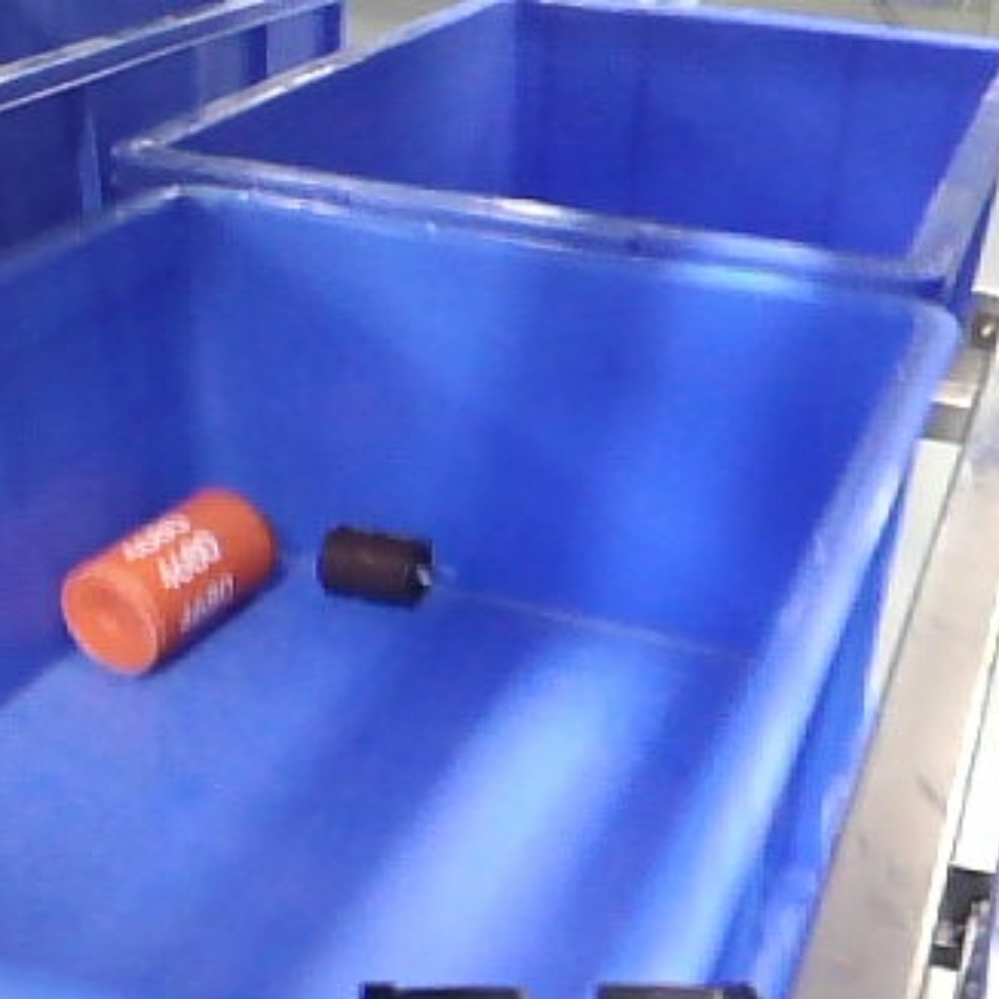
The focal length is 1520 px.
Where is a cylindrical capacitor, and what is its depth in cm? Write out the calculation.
Location: (139, 599)
Edges: (137, 530), (203, 629)
Apparent span = sqrt((203 - 137)^2 + (629 - 530)^2) = 119 px
Physical span: about 4.6 cm
Depth = focal length * physical span / apparent span = 1520 * 4.6 / 119 = 58.8 cm
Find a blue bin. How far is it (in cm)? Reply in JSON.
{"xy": [663, 130], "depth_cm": 104.3}
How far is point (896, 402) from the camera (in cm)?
46.5
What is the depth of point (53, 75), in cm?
75.3
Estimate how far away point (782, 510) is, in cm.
59.6
